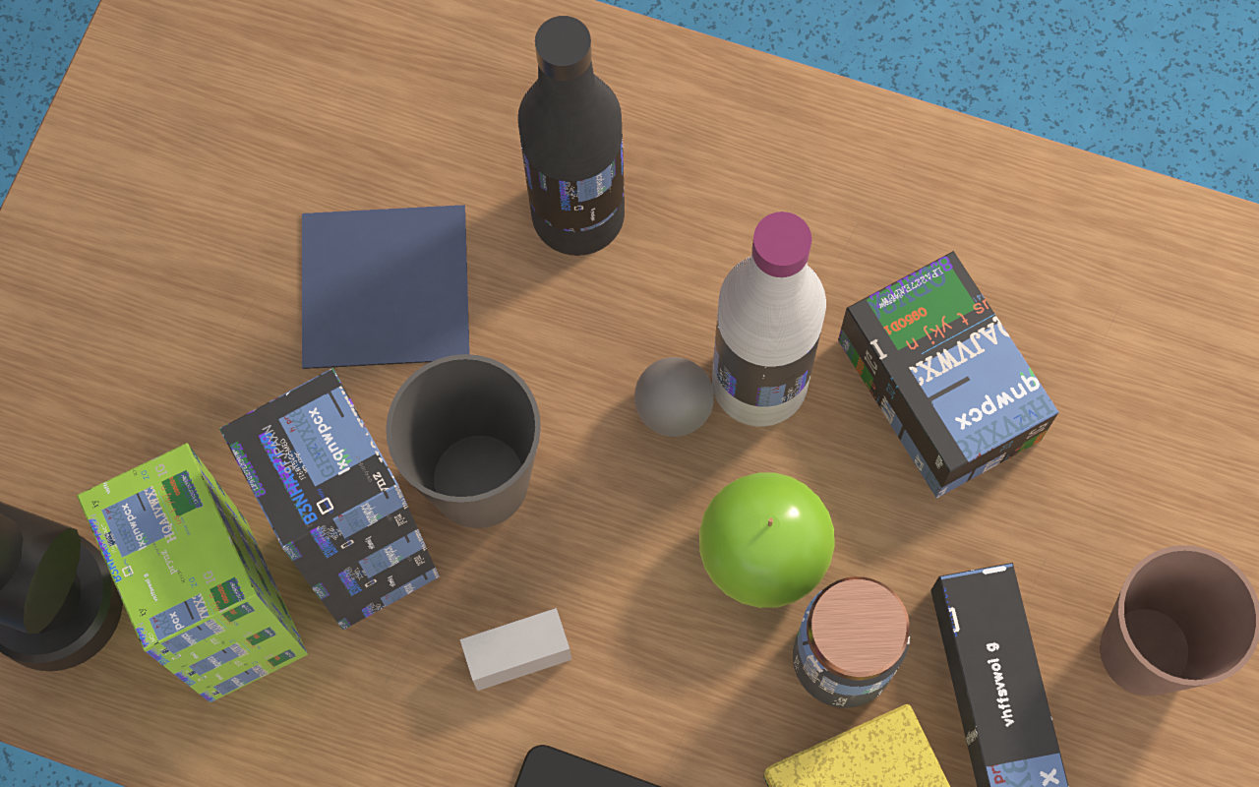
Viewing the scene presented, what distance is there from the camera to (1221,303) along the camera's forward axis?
1270 mm

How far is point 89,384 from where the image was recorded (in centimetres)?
126.1

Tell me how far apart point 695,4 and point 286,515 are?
146.4 cm

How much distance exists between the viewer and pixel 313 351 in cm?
126.3

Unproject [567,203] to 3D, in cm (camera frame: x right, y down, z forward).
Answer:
(-3.7, -11.4, 120.5)

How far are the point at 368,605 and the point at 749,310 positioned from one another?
29.3cm

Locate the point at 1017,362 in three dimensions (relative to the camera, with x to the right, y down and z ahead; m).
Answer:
(0.230, -0.018, 1.196)

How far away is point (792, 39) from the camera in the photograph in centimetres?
234.8

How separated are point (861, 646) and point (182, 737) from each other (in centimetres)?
40.6

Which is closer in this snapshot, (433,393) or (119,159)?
(433,393)

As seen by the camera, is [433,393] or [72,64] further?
[72,64]

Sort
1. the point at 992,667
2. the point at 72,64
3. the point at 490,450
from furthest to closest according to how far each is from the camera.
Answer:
the point at 72,64
the point at 490,450
the point at 992,667

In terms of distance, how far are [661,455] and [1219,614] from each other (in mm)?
341

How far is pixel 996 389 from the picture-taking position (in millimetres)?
1191

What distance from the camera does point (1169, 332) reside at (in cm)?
126.4

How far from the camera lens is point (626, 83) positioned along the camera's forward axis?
132.2 centimetres

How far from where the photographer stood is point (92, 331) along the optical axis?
127.2 cm
